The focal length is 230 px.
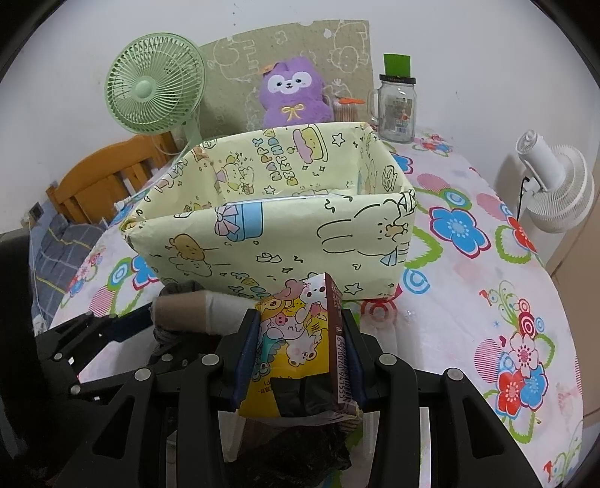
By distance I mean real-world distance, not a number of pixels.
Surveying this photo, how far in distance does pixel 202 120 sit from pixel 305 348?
637mm

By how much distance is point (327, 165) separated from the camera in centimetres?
23.6

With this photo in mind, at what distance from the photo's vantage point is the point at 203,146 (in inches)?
8.91

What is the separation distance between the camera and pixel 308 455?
105mm

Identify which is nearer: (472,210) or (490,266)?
(490,266)

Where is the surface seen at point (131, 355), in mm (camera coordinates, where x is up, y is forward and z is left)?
(-95, 166, 162)

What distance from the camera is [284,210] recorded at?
112 millimetres

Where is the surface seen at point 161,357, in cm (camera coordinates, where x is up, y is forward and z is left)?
(-5.8, 10.8, 8.0)

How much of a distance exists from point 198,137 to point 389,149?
0.404 meters

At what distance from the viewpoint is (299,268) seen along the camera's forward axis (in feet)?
0.473

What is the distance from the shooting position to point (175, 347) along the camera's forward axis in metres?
0.123

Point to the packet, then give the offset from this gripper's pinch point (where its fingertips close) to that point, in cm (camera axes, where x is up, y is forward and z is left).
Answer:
(300,338), offset (0.0, -3.0, 0.0)

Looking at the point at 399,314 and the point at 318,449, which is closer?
the point at 318,449

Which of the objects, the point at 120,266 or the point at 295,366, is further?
the point at 120,266

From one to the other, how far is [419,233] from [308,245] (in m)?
0.151

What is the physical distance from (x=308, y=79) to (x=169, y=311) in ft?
1.525

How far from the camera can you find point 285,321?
0.361 feet

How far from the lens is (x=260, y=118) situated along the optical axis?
0.505 meters
